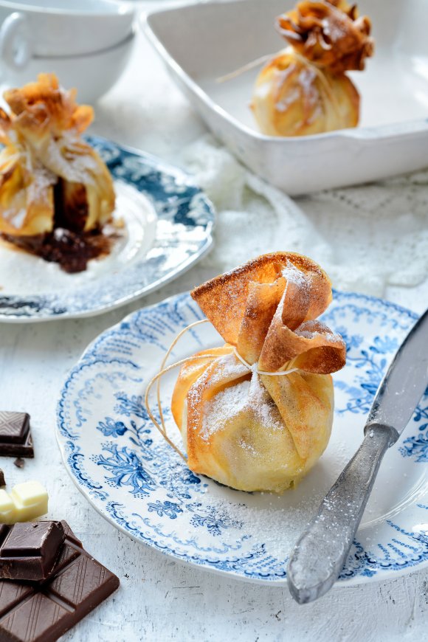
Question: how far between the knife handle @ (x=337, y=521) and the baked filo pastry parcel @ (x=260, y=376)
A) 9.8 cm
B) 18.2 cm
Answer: A

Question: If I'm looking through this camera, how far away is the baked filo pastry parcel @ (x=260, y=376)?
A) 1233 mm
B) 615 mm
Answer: B

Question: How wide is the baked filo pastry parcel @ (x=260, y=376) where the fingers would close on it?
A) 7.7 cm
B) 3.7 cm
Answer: A

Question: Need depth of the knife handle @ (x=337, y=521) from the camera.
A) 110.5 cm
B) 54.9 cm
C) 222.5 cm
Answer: B

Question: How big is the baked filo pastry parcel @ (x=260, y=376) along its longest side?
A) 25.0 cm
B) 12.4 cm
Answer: B

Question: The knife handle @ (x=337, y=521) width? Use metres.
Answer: 0.019 m.

